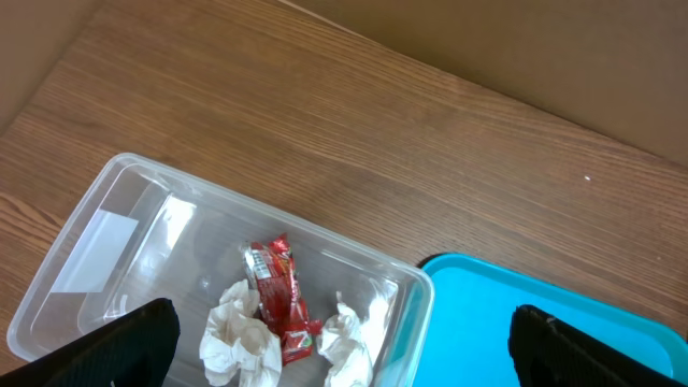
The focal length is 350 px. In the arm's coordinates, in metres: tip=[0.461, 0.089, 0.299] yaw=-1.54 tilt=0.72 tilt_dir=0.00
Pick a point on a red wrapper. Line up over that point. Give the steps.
Red wrapper: at (271, 269)
Where the gripper would land: (336, 295)
Offset right in the picture: about -0.068 m
Offset up in the picture: about 0.026 m
Picture right, in the arm's axes = (cos(yaw), sin(yaw)) = (cos(-1.54), sin(-1.54)) = (0.031, -1.000)
Picture up, in the arm's axes = (-sin(yaw), cos(yaw)) = (1.000, 0.031)
Move = offset right * picture right + offset up * picture up = -0.068 * (0.031, -1.000) + 0.026 * (1.000, 0.031) = (0.024, 0.069) m
New position = tip + move = (0.461, 0.089) + (0.024, 0.069) = (0.485, 0.158) m
Distance to move = sqrt(0.024^2 + 0.069^2) = 0.073 m
Lined up to begin with (within 0.02 m)? 0.073 >= 0.02, so no
